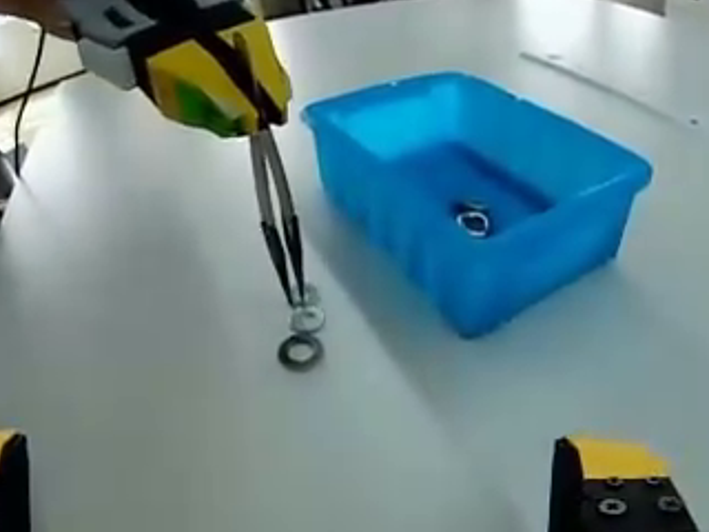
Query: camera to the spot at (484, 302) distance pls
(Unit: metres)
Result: 0.176 m.
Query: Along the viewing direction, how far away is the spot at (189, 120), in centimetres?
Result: 15.7 cm.
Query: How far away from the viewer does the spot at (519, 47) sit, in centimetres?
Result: 52.9 cm.
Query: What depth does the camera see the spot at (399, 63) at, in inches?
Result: 19.5 in.
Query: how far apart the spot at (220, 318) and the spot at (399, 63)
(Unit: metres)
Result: 0.399 m.
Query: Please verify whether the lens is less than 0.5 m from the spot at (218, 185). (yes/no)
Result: Yes.
